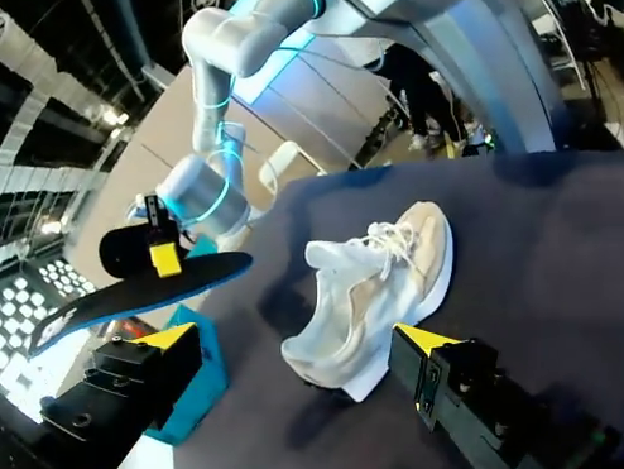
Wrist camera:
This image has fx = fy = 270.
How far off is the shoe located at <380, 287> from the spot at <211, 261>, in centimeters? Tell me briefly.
Looks like 17.8 centimeters.
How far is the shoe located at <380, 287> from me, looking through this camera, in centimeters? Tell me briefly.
I'd say 28.0 centimeters.
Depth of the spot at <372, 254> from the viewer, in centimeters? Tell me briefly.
Its depth is about 28.9 centimeters.
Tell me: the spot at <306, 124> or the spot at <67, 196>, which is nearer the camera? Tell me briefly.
The spot at <306, 124> is closer.
